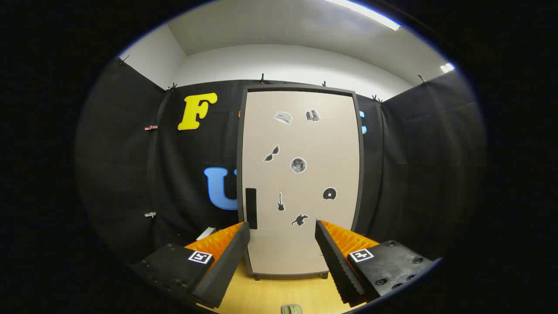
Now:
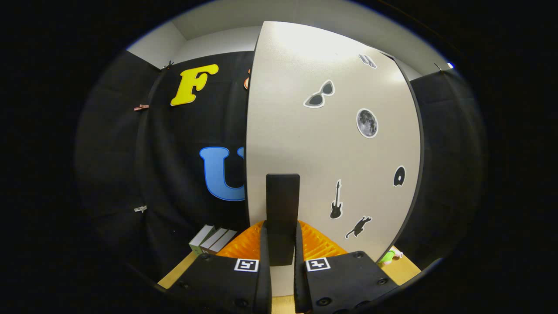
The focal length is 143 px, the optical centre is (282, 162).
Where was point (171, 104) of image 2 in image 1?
[179, 128]
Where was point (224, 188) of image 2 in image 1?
[223, 200]
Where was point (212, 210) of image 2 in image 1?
[213, 217]
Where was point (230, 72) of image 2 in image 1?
[227, 101]
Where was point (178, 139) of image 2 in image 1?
[186, 159]
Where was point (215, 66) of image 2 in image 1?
[214, 95]
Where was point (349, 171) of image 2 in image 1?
[292, 191]
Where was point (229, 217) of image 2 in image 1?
[227, 222]
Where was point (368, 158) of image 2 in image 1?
[304, 183]
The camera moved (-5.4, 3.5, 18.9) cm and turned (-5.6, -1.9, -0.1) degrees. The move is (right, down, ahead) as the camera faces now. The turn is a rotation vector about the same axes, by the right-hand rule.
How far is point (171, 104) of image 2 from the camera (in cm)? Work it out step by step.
In image 1: (179, 128)
Lens distortion: too large to triangulate
Estimated depth ≈ 53.7 cm
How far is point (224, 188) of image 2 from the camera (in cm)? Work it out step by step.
In image 1: (223, 200)
Lens distortion: too large to triangulate
Estimated depth ≈ 62.6 cm
